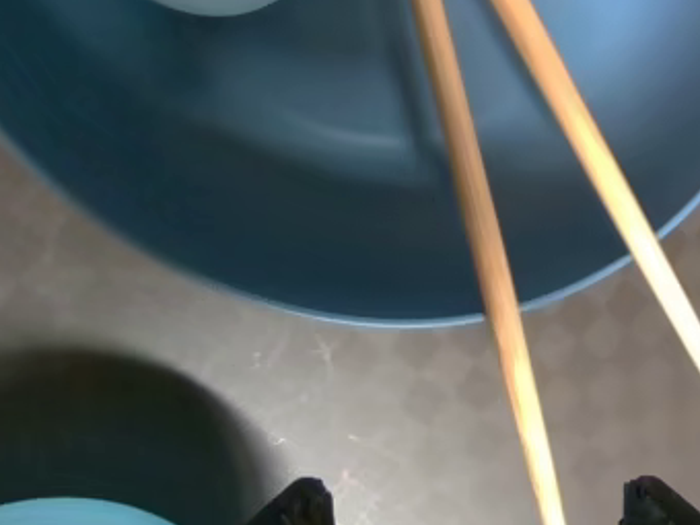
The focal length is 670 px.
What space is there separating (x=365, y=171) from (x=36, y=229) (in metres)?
0.08

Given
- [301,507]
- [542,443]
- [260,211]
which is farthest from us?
[260,211]

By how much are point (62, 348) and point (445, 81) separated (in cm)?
11.7

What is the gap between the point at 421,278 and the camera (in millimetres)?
156

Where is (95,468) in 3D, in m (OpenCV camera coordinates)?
(-0.065, 0.054, 0.188)

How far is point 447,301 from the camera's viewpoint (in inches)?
5.81

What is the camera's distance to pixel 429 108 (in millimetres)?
187

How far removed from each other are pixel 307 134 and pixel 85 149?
0.06 m

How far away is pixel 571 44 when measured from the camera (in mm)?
190

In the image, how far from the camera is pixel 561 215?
16.9 centimetres

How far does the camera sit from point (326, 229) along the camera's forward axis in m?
0.17

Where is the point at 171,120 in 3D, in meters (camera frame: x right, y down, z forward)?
(-0.042, -0.034, 0.172)

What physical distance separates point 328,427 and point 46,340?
75mm

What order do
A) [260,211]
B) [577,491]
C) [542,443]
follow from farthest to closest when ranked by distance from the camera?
[577,491], [260,211], [542,443]

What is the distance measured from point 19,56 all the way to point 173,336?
76mm

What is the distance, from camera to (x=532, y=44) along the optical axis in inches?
5.77

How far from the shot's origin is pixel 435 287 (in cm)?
15.3

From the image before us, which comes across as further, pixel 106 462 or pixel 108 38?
pixel 106 462

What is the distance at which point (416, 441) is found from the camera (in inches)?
7.86

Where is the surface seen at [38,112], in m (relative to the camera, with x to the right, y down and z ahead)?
(-0.058, -0.028, 0.139)

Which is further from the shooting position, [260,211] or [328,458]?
[328,458]

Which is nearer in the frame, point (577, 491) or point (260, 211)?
point (260, 211)

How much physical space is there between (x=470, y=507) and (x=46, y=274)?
0.445ft
